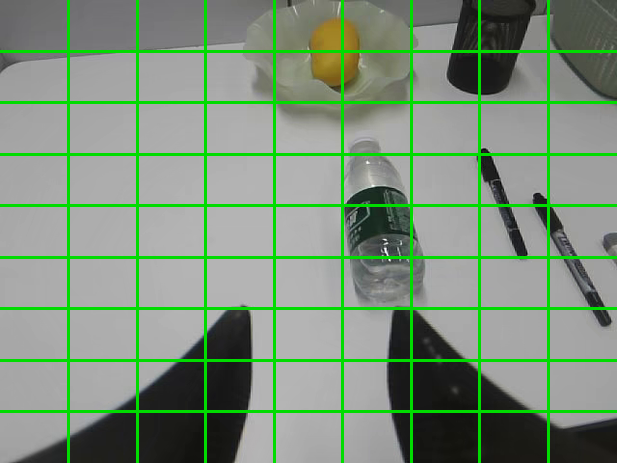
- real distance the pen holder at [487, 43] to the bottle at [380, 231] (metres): 0.315
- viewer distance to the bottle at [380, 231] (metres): 0.382
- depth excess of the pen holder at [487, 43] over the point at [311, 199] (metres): 0.073
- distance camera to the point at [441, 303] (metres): 0.403
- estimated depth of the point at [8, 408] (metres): 0.349
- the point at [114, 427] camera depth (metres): 0.069
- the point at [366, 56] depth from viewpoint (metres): 0.644
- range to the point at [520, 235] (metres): 0.441
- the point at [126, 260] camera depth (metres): 0.436
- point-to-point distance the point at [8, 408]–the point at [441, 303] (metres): 0.343
